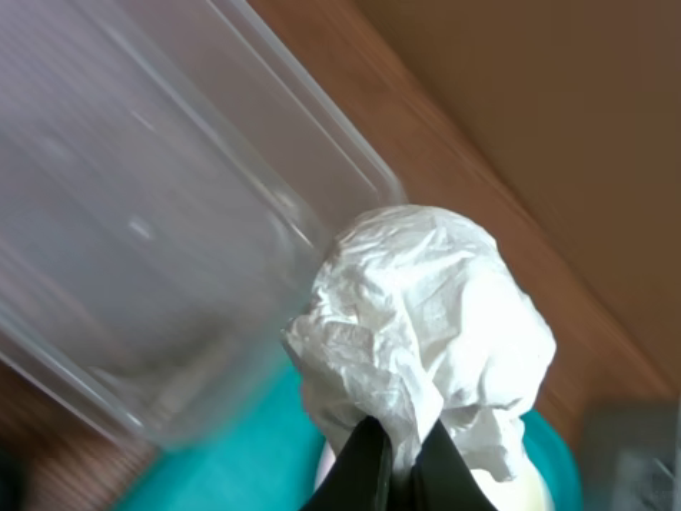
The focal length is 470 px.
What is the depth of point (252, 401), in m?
0.286
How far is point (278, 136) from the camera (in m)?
0.302
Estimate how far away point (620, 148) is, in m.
0.428
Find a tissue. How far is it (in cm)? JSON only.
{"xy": [421, 344], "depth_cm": 9.7}
